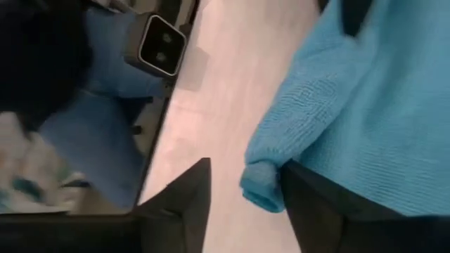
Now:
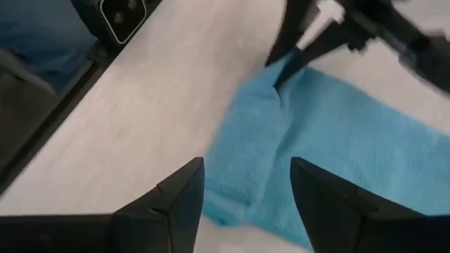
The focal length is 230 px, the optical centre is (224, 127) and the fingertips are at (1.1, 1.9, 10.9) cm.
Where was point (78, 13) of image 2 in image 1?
[138, 68]
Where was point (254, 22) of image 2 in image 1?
out of view
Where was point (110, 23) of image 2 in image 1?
[156, 65]
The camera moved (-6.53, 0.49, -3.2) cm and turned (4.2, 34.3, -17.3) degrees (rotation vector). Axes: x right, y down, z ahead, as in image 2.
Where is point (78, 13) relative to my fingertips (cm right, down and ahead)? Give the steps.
Match in image 1: (138, 68)
Lens distortion: small
Corrected for the turn = (138, 68) rotated by (-4.2, -34.3, 17.3) degrees = (-51, -4)
Shift in x = -51 - 78 = -129 px
Pixels from centre = -51 - 224 = -275 px
Depth = (focal length · move right - pixels from centre · move ahead) / shift = (230 · (-6.53) - (-275) · (-3.2)) / (-129) = (-1501.9 - 880) / (-129) = -2381.9 / (-129) = 18.5 cm
Right of the camera ≈ -12.0 cm
Down from the camera ≈ -9.4 cm
From the fingertips = (right, down, depth) - fingertips = (-12.0, -9.4, 18.5) - (1.1, 1.9, 10.9) = (-13.1, -11.3, 7.6) cm
If I closed now, would that point be between the fingertips? no
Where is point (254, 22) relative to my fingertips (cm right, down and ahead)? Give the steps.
Match in image 1: out of view, so can't triangulate
Depth ≈ 23.7 cm
Right of the camera = (x - centre x) · depth / focal length = (254 - 224) · 23.7 / 230 = 3.1 cm
Down from the camera = (y - centre y) · depth / focal length = (22 - 127) · 23.7 / 230 = -10.8 cm
From the fingertips = (right, down, depth) - fingertips = (3.1, -10.8, 23.7) - (1.1, 1.9, 10.9) = (2.0, -12.7, 12.8) cm
If I closed now, would that point be between the fingertips? no
